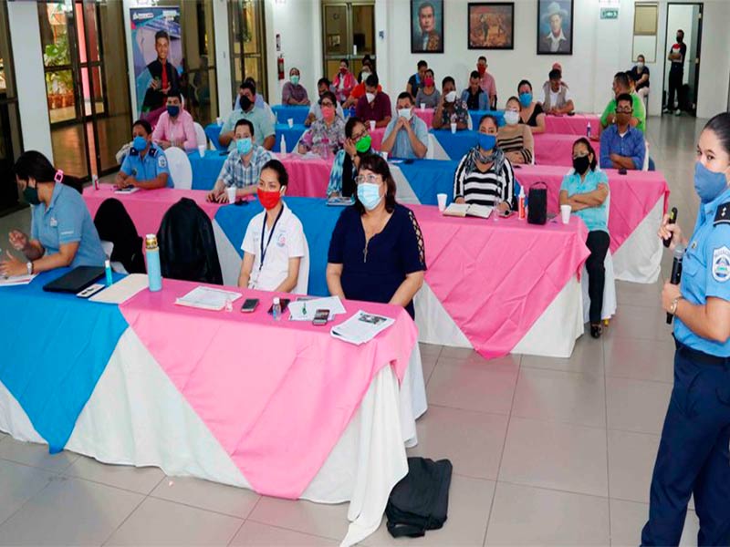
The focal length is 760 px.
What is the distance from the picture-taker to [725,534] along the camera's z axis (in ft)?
9.30

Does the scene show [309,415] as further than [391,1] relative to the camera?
No

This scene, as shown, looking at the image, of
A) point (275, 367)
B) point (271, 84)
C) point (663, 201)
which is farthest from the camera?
point (271, 84)

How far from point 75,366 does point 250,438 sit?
955 mm

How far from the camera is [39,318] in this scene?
364cm

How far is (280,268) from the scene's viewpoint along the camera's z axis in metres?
4.23

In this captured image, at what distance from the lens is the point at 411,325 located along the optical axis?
11.1 ft

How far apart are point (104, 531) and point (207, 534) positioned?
450 mm

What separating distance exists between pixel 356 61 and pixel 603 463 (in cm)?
1505

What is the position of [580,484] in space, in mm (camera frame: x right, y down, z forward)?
(981, 961, 3443)

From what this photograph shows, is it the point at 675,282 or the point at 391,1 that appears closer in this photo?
the point at 675,282

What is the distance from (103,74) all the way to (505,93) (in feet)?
29.0

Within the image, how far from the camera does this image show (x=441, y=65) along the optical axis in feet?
54.0

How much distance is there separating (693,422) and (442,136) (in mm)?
6932

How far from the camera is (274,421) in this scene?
3.30 meters

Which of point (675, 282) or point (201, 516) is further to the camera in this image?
point (201, 516)

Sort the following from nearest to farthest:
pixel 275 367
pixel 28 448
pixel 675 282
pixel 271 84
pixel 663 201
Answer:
1. pixel 675 282
2. pixel 275 367
3. pixel 28 448
4. pixel 663 201
5. pixel 271 84

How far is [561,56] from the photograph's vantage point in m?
15.7

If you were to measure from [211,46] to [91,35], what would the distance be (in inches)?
137

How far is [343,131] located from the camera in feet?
25.2

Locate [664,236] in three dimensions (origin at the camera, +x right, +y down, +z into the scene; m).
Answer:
(1.02, -0.13, 2.59)

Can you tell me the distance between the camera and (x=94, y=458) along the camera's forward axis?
12.2 feet

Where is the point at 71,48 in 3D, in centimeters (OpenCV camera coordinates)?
(-383, -294, 988)
